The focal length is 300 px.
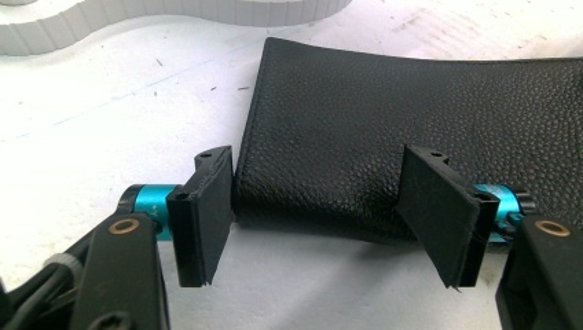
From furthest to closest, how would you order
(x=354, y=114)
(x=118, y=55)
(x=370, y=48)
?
(x=370, y=48) > (x=118, y=55) > (x=354, y=114)

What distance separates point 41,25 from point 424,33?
218 mm

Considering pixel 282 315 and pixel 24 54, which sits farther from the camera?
pixel 24 54

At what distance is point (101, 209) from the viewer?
108mm

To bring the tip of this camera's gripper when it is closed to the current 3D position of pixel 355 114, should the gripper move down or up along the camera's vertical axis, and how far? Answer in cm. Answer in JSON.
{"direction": "up", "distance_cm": 2.9}

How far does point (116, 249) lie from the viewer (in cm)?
5.8

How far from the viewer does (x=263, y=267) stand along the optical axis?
4.17 inches

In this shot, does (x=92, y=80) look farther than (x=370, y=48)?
No

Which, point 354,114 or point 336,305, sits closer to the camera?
point 336,305

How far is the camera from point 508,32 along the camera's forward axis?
0.722 feet

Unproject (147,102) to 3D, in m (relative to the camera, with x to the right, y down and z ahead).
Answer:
(-0.067, -0.029, 0.137)

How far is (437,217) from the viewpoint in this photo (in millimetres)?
77

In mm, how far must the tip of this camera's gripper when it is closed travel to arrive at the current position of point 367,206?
23

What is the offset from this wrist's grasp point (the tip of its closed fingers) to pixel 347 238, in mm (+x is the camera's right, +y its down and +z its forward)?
(12, 21, 2)

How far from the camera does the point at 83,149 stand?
12.0 cm

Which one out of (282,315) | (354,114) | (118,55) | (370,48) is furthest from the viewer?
(370,48)

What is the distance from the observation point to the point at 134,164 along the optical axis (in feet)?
0.393

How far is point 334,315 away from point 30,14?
186 millimetres

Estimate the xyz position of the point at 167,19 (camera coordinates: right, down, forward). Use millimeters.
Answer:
(-72, -84, 171)

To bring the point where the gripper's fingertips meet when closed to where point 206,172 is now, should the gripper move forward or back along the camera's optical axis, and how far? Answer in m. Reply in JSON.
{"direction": "back", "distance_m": 0.034}

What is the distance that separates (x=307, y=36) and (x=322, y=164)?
0.109 meters

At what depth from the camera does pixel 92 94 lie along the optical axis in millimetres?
135

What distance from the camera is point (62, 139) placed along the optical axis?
121mm

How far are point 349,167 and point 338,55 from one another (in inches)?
3.32

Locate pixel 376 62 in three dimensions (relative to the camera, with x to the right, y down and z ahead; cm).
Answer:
(4.6, -5.7, 16.4)

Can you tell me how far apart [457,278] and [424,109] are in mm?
88

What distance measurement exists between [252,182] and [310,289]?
0.141 feet
